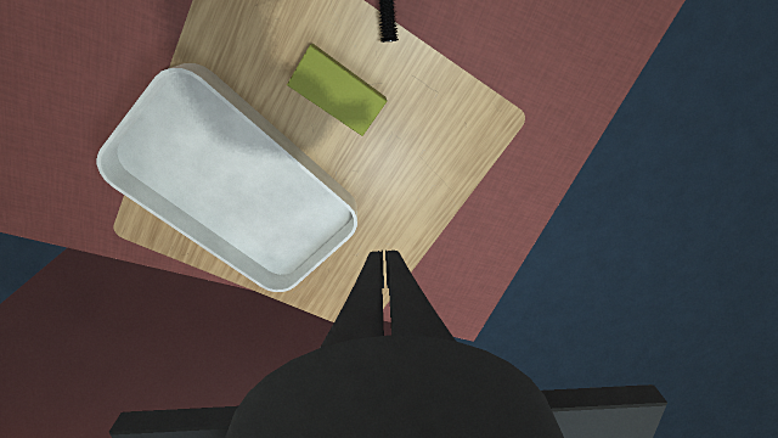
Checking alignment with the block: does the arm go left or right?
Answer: left
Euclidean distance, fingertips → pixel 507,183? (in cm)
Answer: 37.6 cm
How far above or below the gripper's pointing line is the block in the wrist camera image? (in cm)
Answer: 2.5 cm up
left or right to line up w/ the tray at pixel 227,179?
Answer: left
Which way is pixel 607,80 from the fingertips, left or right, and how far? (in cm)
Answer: 26.6 cm right
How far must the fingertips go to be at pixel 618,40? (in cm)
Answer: 42.4 cm
